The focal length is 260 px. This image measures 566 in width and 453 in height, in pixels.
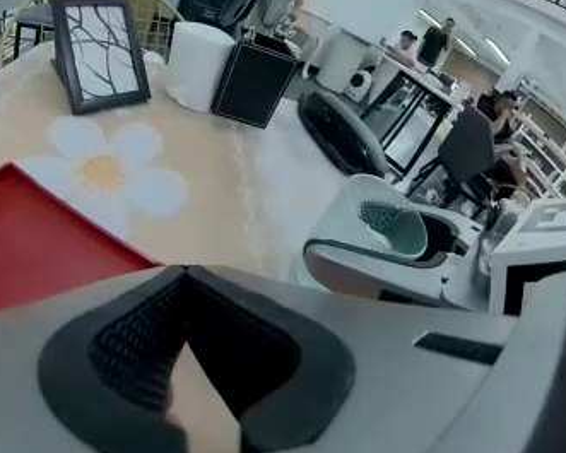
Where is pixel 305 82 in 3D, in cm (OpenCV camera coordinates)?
(34.9, -161.4, 279.0)

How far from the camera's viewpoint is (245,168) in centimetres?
30.3

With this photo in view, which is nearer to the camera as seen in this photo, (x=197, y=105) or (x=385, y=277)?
(x=385, y=277)

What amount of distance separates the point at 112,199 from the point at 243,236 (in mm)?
125

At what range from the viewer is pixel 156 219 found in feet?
0.68

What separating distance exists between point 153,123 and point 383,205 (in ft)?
0.86

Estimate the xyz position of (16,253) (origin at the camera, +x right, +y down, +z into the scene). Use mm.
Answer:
(-176, 36, 122)

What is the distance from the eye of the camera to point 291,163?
0.36 meters

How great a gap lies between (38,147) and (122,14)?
209 mm

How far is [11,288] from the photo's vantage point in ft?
0.37

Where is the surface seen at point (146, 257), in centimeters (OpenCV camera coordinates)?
(-9.3, 2.7, 17.1)

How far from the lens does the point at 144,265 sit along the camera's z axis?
6.86 inches

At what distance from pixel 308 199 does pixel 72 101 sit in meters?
0.30

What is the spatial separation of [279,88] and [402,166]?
230.8 centimetres

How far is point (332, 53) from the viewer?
9.000 ft

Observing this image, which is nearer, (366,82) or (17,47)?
(17,47)

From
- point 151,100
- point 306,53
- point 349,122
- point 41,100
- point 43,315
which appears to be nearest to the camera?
point 43,315

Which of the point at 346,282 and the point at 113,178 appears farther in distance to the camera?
the point at 113,178

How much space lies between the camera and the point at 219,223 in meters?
0.24

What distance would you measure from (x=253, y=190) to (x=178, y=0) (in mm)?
2717

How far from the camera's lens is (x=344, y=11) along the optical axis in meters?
2.50

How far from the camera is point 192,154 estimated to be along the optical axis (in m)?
0.27

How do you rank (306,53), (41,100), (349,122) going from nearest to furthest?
(41,100) < (349,122) < (306,53)
